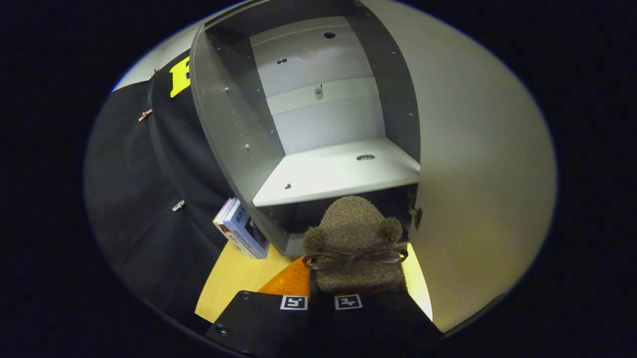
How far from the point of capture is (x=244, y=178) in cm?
30.0

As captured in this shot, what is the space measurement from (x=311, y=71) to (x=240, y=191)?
0.442m

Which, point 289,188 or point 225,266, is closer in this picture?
point 289,188

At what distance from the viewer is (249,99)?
0.336m

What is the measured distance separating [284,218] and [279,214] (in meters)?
0.031

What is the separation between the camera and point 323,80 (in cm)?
39.9

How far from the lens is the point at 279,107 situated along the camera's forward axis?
447 millimetres

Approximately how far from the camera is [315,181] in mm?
319

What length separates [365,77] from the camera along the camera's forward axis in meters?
0.385

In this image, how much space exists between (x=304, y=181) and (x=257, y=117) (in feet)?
0.800

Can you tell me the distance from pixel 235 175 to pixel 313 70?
41.7cm

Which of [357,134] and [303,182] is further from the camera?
[357,134]

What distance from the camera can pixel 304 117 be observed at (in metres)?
0.467

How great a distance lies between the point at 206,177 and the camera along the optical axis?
2.108 ft

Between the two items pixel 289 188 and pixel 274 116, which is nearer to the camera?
pixel 289 188

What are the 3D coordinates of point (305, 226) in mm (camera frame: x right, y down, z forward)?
(-55, 165, 485)

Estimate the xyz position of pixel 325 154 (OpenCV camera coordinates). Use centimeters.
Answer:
(0.7, -8.7, 44.7)

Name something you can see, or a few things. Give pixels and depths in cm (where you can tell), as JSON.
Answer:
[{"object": "brown fuzzy shoe", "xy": [356, 248]}, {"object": "cabinet", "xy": [318, 124], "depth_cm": 48.0}, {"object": "shelf", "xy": [338, 174], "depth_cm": 31.8}]
